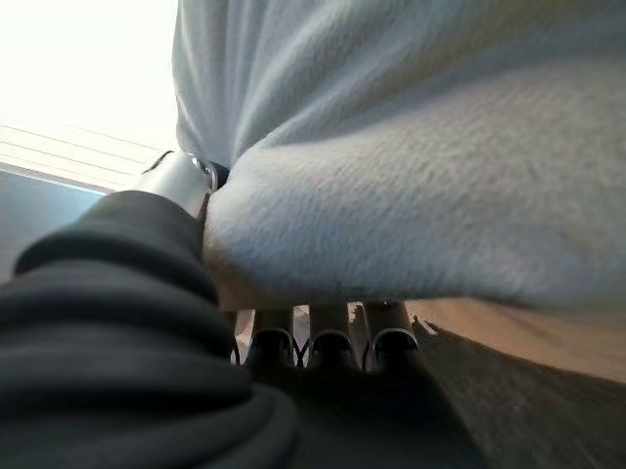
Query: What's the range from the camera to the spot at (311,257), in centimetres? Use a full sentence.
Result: The spot at (311,257) lies at roughly 6.6 cm from the camera.
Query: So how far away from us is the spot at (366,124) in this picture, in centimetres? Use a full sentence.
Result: Seen from the camera, the spot at (366,124) lies at a depth of 6.6 cm.
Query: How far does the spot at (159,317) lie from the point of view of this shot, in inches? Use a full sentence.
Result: The z-distance from the camera to the spot at (159,317) is 1.9 in.
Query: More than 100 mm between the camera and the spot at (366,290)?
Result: No
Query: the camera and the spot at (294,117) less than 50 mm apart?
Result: No
